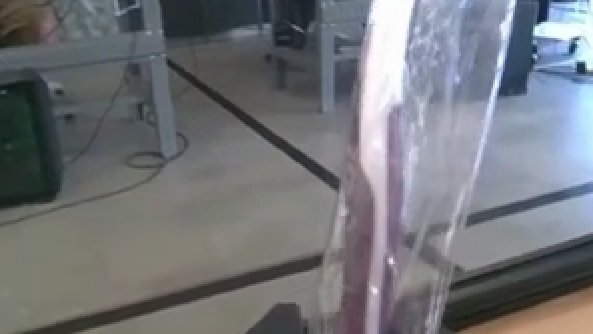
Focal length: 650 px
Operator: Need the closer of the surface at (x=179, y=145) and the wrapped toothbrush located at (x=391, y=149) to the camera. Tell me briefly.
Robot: The wrapped toothbrush located at (x=391, y=149), by the look of it.
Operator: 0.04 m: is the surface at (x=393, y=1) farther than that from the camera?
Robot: yes
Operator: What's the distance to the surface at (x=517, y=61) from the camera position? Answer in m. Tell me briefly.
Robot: Approximately 3.56 m.
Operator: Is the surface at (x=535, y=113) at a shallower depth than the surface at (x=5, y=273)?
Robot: no
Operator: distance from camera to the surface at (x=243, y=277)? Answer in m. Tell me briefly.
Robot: 2.04 m or so.
